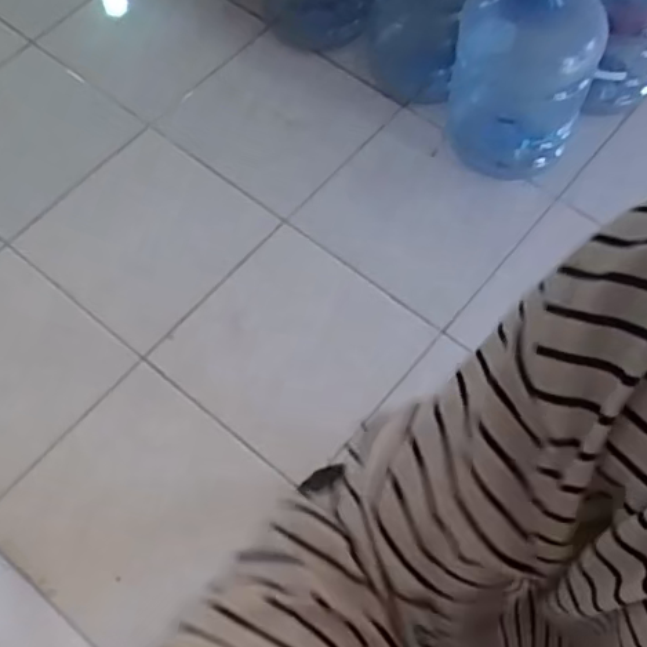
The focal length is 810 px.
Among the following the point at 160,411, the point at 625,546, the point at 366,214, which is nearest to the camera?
the point at 625,546

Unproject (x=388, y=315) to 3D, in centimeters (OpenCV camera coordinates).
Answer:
(12.8, -1.6, 160.9)

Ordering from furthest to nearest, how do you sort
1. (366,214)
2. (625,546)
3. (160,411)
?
1. (366,214)
2. (160,411)
3. (625,546)

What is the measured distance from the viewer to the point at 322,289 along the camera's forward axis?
162.1 cm

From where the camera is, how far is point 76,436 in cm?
151.8

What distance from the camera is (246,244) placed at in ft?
5.85

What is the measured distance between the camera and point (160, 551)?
141.3 cm

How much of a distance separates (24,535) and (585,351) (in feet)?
4.49

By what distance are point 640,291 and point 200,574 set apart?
4.123 feet

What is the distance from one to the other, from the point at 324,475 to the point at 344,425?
0.11 m

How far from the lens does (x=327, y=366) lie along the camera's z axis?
158.3 cm

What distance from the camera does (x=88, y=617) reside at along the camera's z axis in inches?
53.55

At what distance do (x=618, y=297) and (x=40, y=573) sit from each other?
1.36 metres

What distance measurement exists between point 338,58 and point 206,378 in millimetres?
870

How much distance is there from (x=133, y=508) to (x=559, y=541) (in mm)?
1269

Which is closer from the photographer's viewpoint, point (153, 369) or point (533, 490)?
point (533, 490)

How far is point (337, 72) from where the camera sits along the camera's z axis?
1.95 metres

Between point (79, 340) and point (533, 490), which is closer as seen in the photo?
point (533, 490)

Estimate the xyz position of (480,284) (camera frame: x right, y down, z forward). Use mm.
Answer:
(317, -78, 1636)

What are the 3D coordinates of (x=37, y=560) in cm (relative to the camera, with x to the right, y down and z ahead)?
(-48.9, 40.7, 141.7)

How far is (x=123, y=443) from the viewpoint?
1520mm

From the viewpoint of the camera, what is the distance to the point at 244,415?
1537 mm

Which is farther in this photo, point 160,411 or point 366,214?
point 366,214
